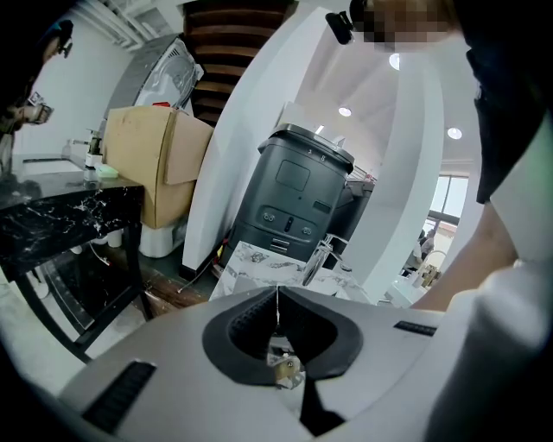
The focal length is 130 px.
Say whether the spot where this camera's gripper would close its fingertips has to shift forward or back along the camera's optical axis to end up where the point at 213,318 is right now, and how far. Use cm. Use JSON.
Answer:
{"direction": "back", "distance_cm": 5.3}

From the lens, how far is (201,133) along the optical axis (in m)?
0.442

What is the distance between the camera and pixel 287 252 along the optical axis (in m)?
0.748

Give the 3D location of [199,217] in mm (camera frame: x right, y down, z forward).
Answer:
(-383, -23, 604)

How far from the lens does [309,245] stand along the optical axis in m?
0.759

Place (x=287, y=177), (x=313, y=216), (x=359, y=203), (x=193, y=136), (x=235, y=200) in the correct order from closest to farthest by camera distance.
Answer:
1. (x=193, y=136)
2. (x=287, y=177)
3. (x=313, y=216)
4. (x=359, y=203)
5. (x=235, y=200)

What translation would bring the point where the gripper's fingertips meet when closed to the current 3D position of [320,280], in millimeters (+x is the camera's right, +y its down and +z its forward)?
(146, 146, 307)

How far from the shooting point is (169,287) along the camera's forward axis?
58.0 centimetres

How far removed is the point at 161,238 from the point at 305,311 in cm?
100.5

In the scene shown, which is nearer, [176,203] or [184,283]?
[176,203]

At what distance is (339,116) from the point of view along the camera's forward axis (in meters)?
3.800

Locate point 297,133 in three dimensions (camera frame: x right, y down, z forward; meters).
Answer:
(0.106, -0.426, 0.547)

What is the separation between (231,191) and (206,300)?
0.709 m

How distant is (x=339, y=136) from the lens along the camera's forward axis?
13.372 ft

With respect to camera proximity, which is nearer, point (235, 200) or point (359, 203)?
point (359, 203)

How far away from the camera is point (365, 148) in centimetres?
407.0

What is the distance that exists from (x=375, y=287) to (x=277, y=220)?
0.584 metres

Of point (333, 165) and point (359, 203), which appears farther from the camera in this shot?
point (359, 203)

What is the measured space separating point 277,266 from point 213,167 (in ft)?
1.679

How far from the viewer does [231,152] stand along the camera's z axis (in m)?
0.595

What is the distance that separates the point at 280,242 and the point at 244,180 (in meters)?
0.684

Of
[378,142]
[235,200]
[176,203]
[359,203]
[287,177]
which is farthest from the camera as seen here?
[378,142]

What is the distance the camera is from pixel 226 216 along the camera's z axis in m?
1.002

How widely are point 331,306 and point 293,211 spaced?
63.4 centimetres

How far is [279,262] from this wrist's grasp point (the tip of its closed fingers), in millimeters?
292

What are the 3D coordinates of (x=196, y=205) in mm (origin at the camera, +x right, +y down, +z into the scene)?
(-389, -83, 587)

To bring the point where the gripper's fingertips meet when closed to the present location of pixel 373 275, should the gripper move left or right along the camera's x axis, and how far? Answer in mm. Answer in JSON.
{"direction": "right", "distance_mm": 412}
